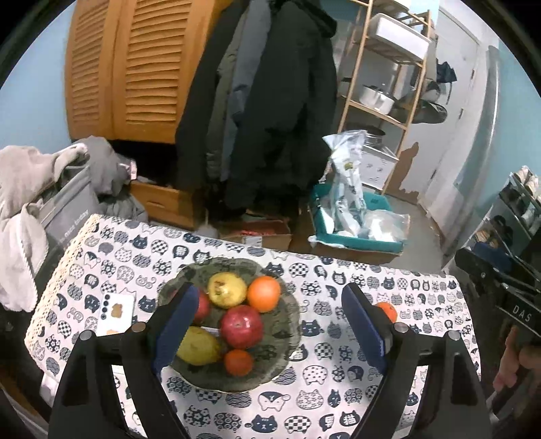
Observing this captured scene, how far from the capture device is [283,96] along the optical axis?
1.497ft

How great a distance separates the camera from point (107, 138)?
617mm

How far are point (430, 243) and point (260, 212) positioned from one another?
1.409 meters

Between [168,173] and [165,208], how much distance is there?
0.542 ft

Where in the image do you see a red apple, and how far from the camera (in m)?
(241, 326), 0.285 m

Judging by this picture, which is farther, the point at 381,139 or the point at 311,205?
the point at 381,139

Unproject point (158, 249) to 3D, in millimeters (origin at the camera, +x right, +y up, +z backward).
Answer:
(-240, -47, -404)

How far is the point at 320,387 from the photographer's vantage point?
0.253 metres

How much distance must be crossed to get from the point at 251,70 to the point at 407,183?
1782 mm

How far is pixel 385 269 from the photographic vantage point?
469 mm

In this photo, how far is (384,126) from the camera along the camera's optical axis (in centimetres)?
87.8

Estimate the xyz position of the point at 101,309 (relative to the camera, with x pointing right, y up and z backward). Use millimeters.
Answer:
(-316, -154, -274)

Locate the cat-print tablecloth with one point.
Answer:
(337, 388)

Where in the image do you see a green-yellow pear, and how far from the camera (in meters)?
(198,346), 0.251 meters

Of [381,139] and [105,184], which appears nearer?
[105,184]

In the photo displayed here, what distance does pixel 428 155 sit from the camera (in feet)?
4.481

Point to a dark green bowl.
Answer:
(285, 321)

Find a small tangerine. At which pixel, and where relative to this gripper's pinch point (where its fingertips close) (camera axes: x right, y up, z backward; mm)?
(238, 363), offset (-44, -163, -125)

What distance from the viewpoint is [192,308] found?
10.3 centimetres

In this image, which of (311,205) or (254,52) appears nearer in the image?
(254,52)

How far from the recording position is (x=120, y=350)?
5.4 cm

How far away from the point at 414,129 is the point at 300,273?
1669mm

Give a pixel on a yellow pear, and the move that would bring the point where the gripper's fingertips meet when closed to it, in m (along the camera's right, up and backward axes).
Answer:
[225, 290], offset (-0.067, -0.064, -0.180)
